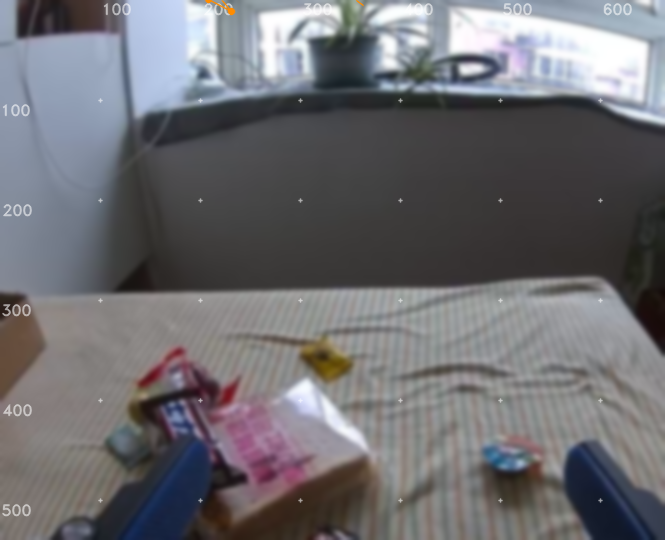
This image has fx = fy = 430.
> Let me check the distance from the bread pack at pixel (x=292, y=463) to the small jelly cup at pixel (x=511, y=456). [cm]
13.4 cm
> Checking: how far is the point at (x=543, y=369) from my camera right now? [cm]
32.2 cm
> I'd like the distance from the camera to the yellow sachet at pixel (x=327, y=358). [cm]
35.1 cm
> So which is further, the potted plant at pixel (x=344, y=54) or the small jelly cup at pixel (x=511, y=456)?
The potted plant
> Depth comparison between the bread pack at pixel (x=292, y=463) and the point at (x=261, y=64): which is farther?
The point at (x=261, y=64)
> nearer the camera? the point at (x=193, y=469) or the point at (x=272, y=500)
The point at (x=193, y=469)
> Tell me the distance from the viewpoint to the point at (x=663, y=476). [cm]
19.6 cm
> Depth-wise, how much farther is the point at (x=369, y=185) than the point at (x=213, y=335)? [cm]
40.7 cm
